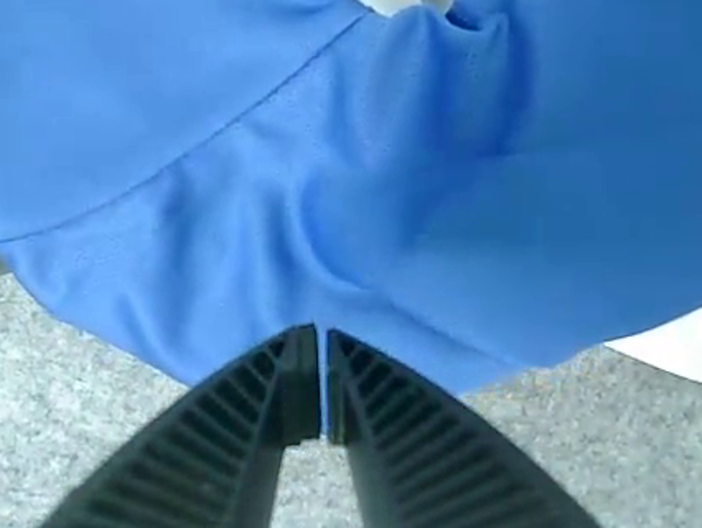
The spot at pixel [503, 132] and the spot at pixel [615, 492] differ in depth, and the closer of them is the spot at pixel [503, 132].
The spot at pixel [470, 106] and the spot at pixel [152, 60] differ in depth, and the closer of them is the spot at pixel [470, 106].
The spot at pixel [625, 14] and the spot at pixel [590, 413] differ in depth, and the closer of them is the spot at pixel [625, 14].
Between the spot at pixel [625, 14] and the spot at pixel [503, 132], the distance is 3.0 cm.
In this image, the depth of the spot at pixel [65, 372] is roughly 25.2 cm.
